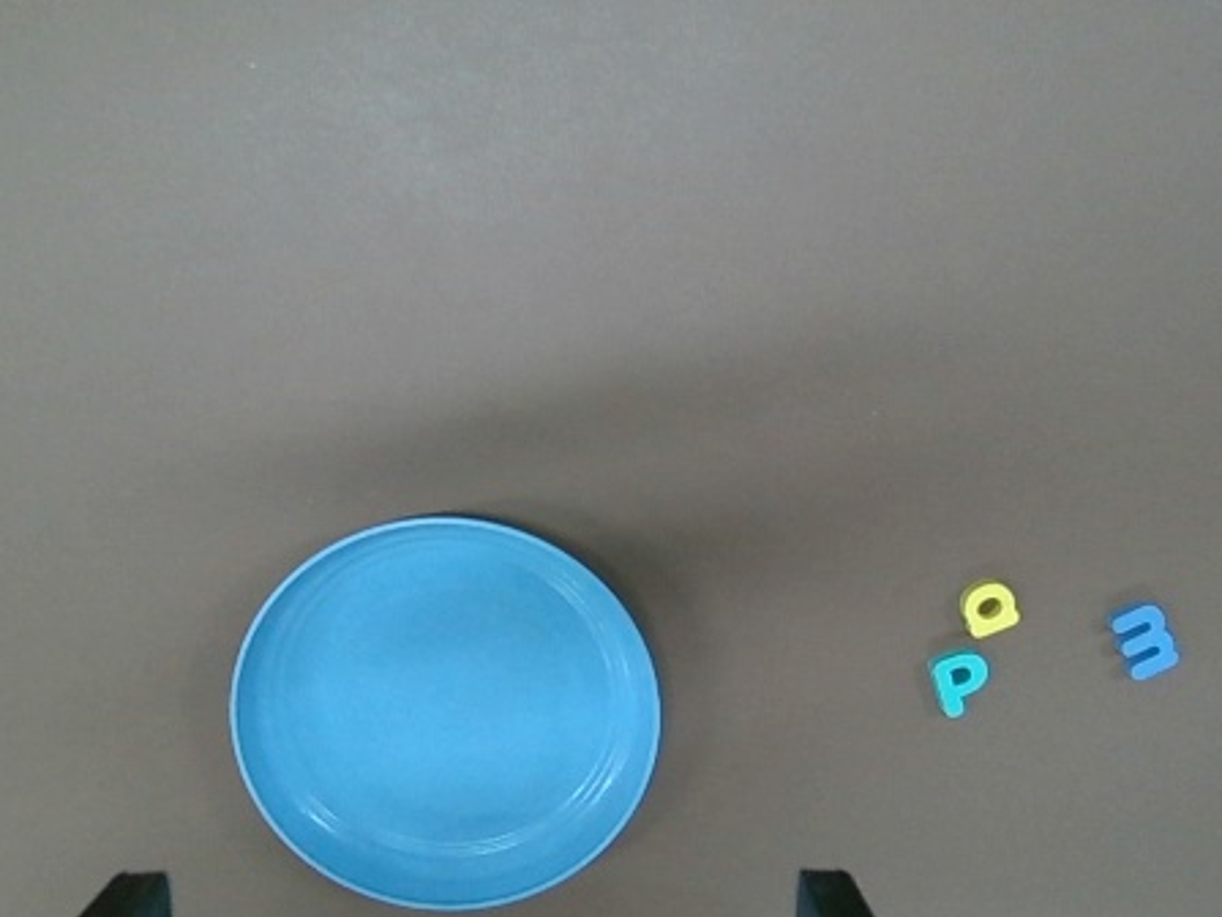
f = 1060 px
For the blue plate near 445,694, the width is 7.8 in.
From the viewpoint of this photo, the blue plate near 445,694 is 19.8 in away.
